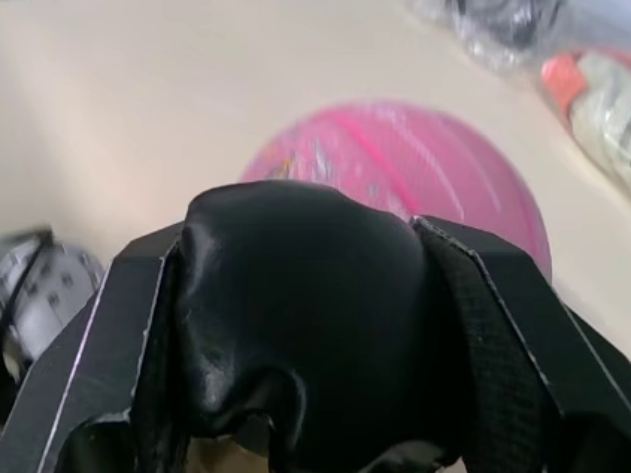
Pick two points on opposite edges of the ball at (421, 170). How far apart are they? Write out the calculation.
True span ≈ 13.4 cm
Opposite edges: (288, 128), (539, 209)
Span in the image = √((539 - 288)² + (209 - 128)²) = 264 px
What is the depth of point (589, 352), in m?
0.061
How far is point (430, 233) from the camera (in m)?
0.086
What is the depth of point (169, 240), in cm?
8.4
